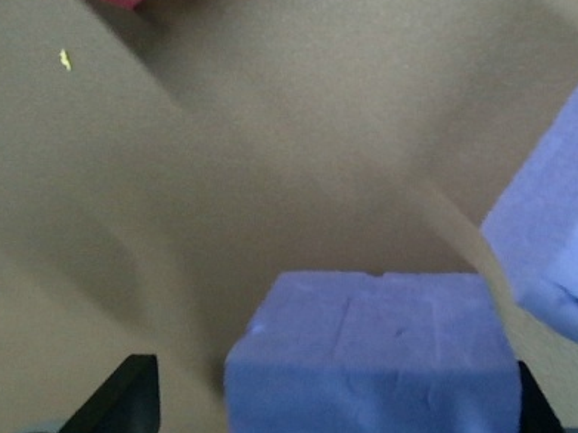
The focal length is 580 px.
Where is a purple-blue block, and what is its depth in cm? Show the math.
Position in the image: (374, 387)
Opposite edges: (226, 396), (519, 396)
Apparent span = 519 − 226 = 293 px
True span ≈ 6.0 cm
Depth = focal length × true span / apparent span = 580 × 6.0 / 293 = 11.9 cm
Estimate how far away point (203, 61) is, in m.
0.165
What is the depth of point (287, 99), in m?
0.165
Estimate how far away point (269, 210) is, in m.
0.170
